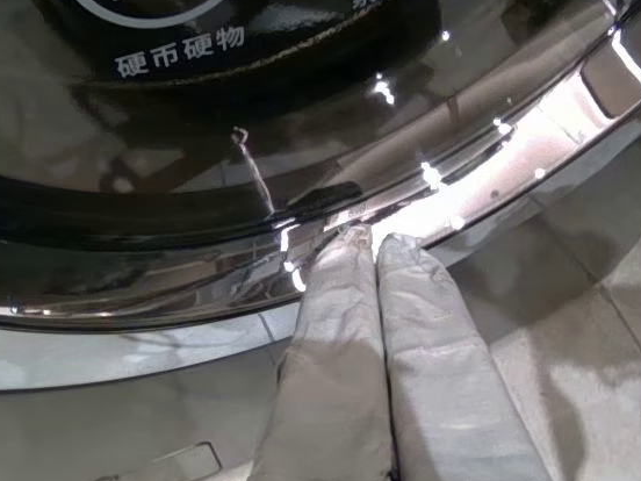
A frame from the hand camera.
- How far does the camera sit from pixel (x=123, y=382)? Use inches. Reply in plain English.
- Measured from the camera, pixel (x=123, y=382) is 16.0 inches away.
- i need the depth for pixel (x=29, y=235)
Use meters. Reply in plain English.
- The camera is separated from pixel (x=29, y=235) by 0.281 meters.
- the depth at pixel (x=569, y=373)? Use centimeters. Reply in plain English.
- The z-distance from the camera to pixel (x=569, y=373) is 74.4 centimeters.
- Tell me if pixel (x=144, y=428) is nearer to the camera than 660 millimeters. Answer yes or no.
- Yes.
